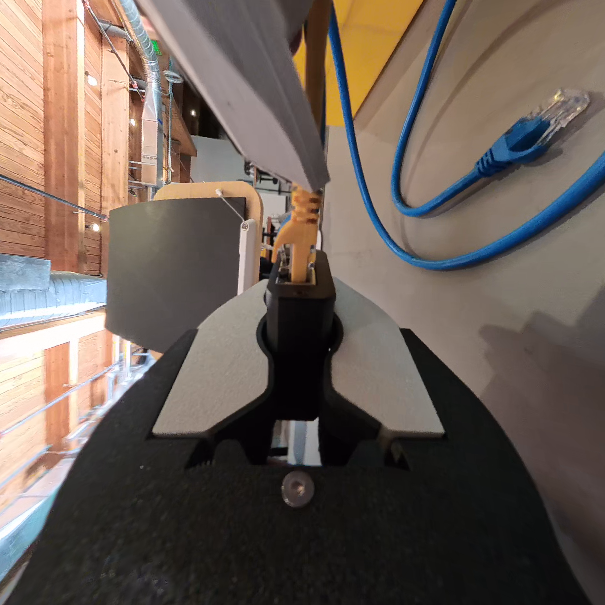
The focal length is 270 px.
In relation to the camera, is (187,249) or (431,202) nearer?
(431,202)

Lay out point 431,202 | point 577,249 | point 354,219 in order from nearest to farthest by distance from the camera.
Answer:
1. point 577,249
2. point 431,202
3. point 354,219

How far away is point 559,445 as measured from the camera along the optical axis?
98 millimetres

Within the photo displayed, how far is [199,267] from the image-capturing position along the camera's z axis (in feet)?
1.520

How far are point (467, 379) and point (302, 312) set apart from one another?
114mm

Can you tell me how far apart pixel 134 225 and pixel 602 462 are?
67.8cm

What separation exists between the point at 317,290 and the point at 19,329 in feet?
12.477

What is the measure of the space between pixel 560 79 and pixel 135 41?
6.373 metres

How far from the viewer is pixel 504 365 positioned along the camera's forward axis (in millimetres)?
121

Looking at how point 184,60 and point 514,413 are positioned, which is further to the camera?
point 514,413

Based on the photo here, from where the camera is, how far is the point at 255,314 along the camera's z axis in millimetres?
101

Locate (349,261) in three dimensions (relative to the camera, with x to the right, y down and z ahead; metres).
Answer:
(0.057, -0.051, 0.327)

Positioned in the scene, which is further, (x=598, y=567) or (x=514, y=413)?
(x=514, y=413)

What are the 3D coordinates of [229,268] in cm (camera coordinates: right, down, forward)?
(-12.0, -5.7, 43.7)

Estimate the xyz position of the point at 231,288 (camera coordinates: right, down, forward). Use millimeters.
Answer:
(-118, -24, 437)

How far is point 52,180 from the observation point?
133.68 inches

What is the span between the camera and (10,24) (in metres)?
2.828

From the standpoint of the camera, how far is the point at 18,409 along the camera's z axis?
3175 mm

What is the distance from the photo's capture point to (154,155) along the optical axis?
4.854 m

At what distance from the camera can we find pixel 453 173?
159mm

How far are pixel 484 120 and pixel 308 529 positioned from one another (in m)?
0.188

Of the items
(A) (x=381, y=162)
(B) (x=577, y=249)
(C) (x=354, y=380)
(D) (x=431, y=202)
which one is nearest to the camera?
(C) (x=354, y=380)

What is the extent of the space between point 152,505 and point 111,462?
0.017 m
